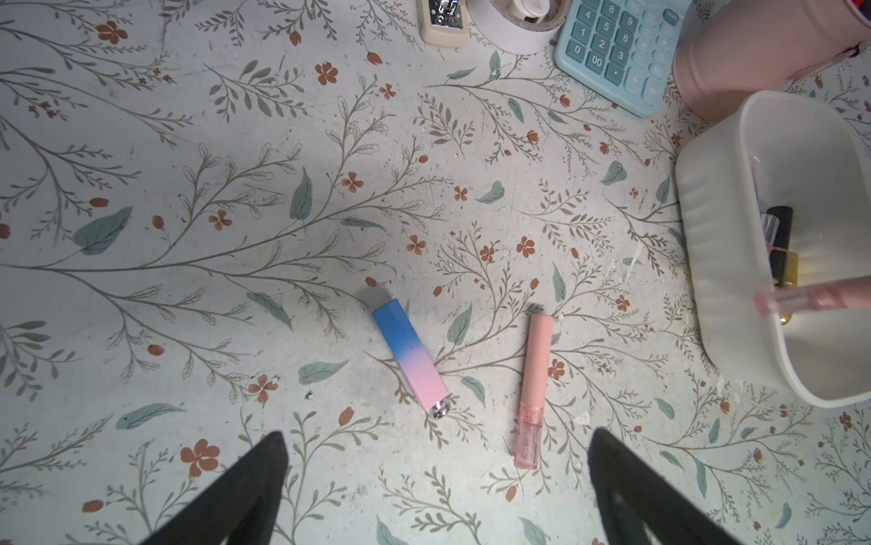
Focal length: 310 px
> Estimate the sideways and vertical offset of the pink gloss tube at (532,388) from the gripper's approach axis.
7.3 cm right, then 8.7 cm down.
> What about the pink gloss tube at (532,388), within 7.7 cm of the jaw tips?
Nope.
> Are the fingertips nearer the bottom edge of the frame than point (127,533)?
Nope.
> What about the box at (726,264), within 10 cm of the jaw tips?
Nope.
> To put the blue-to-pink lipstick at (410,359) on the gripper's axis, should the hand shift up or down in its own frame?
Down.
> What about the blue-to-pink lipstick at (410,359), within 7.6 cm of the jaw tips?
Nope.
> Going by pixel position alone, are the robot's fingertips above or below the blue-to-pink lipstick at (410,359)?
Below.
